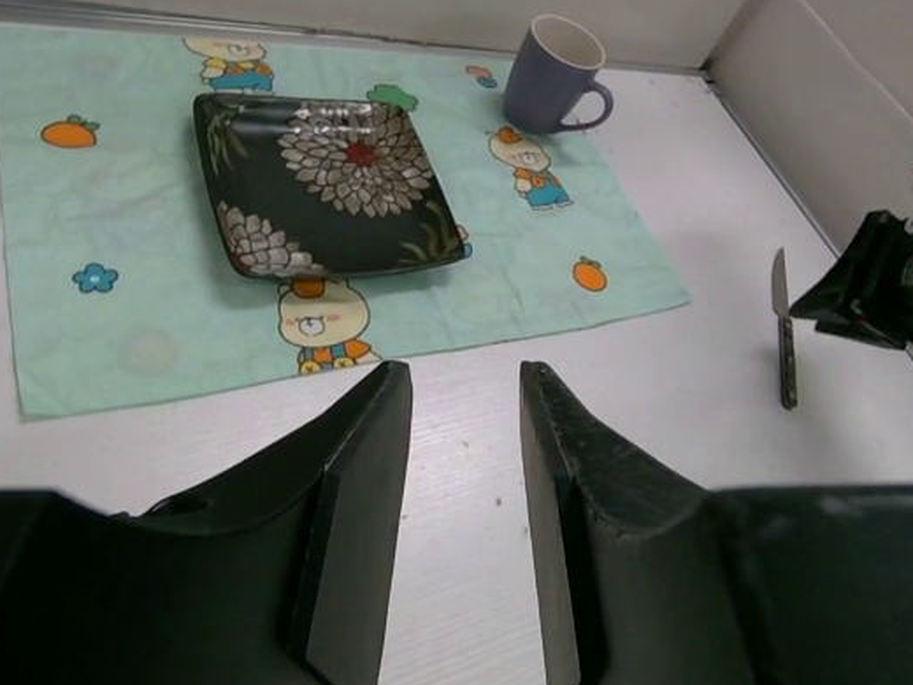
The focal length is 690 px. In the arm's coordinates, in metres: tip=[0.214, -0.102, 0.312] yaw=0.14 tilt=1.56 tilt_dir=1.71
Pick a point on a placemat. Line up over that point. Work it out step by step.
Placemat: pixel (134, 313)
Going straight down, the gripper lands at: (272, 654)
Gap right in the picture ≈ -0.129 m
Gap up in the picture ≈ 0.197 m
Picture right, in the arm's axes = (cos(yaw), sin(yaw)) = (cos(0.14), sin(0.14)) = (0.990, 0.140)
Picture up, in the arm's axes = (-sin(yaw), cos(yaw)) = (-0.140, 0.990)
Move = gap right × picture right + gap up × picture up = -0.129 × (0.990, 0.140) + 0.197 × (-0.140, 0.990) = (-0.155, 0.177) m
Target = tip + move = (0.214, -0.102) + (-0.155, 0.177) = (0.059, 0.075) m
Length of the move = √((-0.155)² + 0.177²) = 0.235 m
Lined up before the move (within 0.02 m)? 0.235 ≥ 0.02, so no
